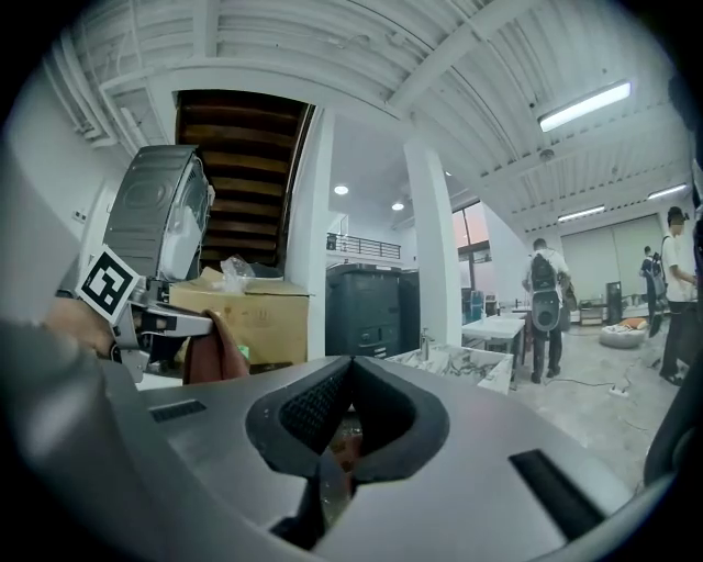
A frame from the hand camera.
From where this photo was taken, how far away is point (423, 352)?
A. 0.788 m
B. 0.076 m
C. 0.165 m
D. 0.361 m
A. 0.788 m
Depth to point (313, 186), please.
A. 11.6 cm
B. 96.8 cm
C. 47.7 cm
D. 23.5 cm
B. 96.8 cm
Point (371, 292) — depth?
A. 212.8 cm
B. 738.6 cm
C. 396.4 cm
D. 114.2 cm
D. 114.2 cm
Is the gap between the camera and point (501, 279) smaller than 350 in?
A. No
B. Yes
B. Yes
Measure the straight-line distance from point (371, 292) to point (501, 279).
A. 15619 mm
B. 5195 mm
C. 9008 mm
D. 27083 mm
B. 5195 mm
